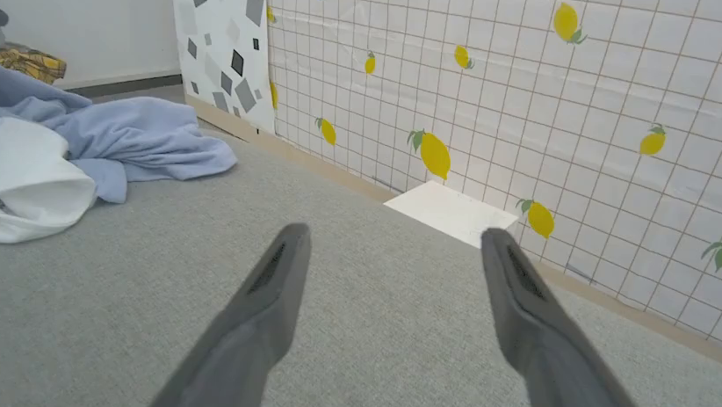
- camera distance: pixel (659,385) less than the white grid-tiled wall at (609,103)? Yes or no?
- yes
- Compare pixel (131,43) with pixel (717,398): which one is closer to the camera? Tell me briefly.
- Pixel (717,398) is nearer the lens.
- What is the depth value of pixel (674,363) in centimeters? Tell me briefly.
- It's roughly 25.5cm from the lens.
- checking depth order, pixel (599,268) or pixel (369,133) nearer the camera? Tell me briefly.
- The closer one is pixel (599,268).
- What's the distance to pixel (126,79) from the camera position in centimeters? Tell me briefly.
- Roughly 181.7cm from the viewpoint.
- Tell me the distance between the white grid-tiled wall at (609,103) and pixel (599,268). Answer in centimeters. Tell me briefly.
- Approximately 29.5cm.
